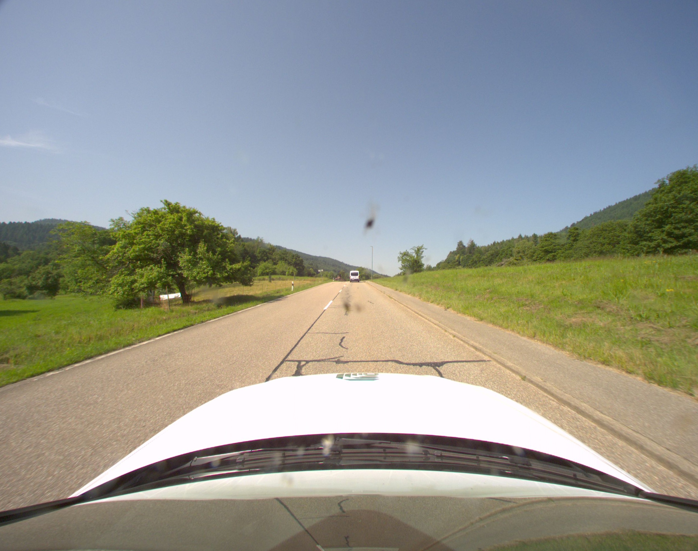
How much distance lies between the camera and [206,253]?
14.9 m

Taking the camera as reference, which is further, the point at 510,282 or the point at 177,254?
the point at 177,254

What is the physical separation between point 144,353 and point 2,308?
91751 mm

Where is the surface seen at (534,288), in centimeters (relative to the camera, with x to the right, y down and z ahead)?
(595, 48, 859)

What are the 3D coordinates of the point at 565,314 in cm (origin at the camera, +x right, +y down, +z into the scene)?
(481, 91, 594)

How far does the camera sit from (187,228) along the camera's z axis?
1419cm

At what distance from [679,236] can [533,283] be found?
142ft

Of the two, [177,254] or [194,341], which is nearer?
[194,341]

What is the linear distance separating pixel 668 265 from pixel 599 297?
8.08 ft

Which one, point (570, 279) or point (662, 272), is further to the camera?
point (570, 279)

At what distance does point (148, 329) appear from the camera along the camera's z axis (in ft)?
27.1

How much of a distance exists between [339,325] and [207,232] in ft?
39.1

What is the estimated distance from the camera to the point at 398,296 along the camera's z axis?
56.1ft

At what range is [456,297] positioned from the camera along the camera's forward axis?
11706mm

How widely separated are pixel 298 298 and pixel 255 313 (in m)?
7.27

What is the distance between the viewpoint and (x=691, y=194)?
3088 cm

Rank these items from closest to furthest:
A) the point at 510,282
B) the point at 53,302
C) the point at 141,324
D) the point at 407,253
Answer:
the point at 141,324
the point at 510,282
the point at 407,253
the point at 53,302

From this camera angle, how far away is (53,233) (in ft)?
74.4

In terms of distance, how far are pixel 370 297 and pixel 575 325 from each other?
13.4 metres

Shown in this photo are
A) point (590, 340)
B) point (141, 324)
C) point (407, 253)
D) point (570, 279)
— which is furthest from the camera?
point (407, 253)

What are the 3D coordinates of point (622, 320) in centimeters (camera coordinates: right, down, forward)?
(499, 86, 486)

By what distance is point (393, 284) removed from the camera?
30.1 metres

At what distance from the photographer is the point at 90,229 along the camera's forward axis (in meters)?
25.1
